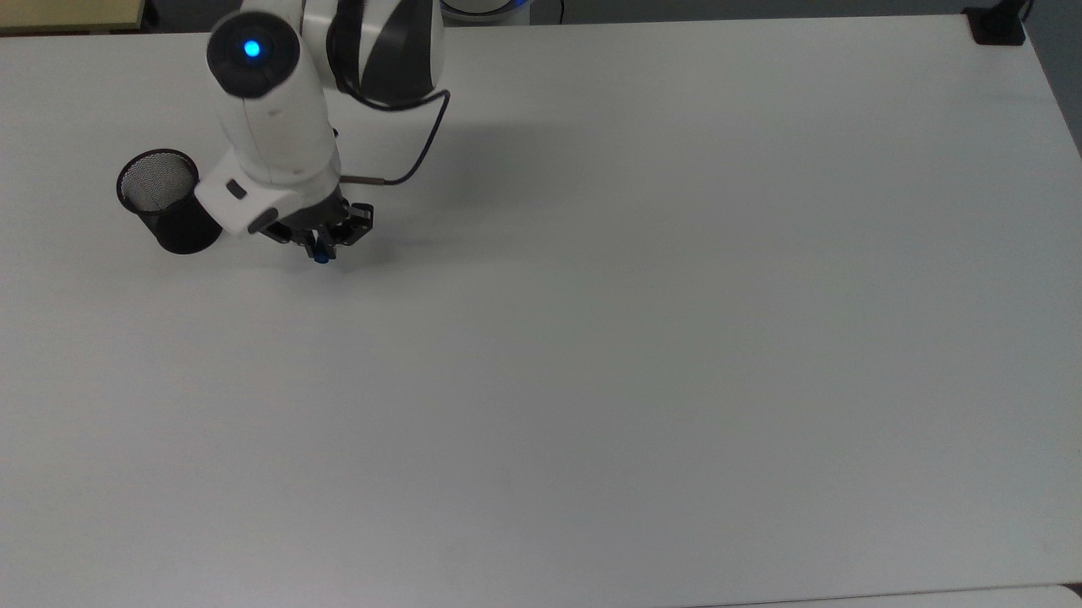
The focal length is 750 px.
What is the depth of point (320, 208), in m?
0.735
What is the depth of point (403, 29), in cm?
62.2
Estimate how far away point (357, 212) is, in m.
0.807
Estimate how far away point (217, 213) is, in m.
0.672
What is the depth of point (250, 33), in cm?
56.1
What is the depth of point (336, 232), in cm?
84.8
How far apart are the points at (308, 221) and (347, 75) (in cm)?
16.5
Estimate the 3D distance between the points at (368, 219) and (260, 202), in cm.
15.6
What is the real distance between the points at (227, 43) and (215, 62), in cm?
1.6
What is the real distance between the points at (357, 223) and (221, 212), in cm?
16.8
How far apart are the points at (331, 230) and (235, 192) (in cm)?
16.3
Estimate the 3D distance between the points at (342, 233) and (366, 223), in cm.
5.2
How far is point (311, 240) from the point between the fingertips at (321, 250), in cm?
2.4
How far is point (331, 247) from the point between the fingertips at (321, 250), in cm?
2.9
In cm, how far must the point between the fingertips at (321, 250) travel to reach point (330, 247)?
3.4
